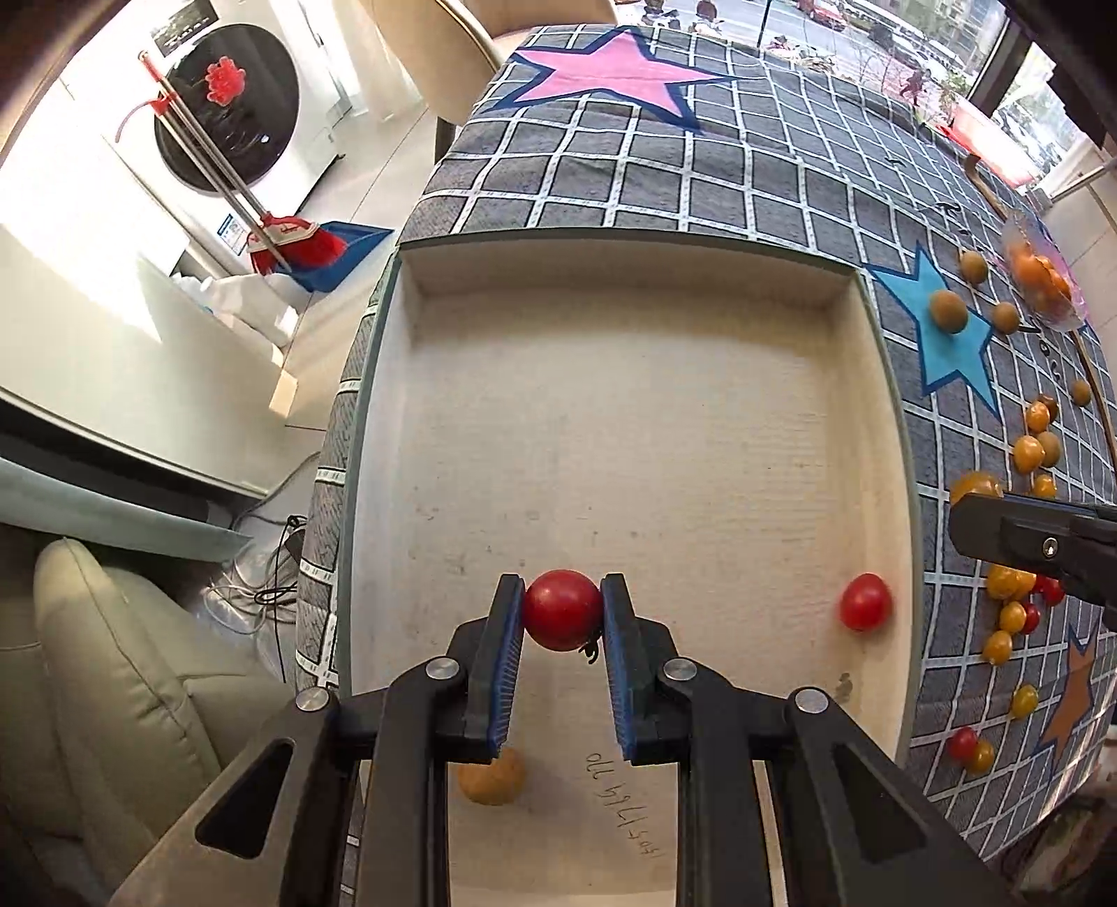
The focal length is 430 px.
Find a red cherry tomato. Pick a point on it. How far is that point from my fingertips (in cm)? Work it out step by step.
Where the fingertips would meet: at (561, 587), depth ≈ 13.1 cm
Red cherry tomato: at (564, 609), depth ≈ 10.9 cm
Ahead = object depth - fingertip depth = 10.9 - 13.1 = -2.2 cm
Right of the fingertips ≈ 0.1 cm
Down from the fingertips ≈ 0.0 cm
Straight-line distance = √(ahead² + right² + down²) = √((-2.2)² + 0.1² + 0.0²) = 2.2 cm
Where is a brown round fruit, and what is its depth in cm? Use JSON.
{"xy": [498, 782], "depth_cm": 12.0}
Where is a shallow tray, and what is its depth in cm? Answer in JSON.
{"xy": [681, 414], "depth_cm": 17.0}
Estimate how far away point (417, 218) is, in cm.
20.6
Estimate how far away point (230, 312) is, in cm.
65.1
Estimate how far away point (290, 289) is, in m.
0.84
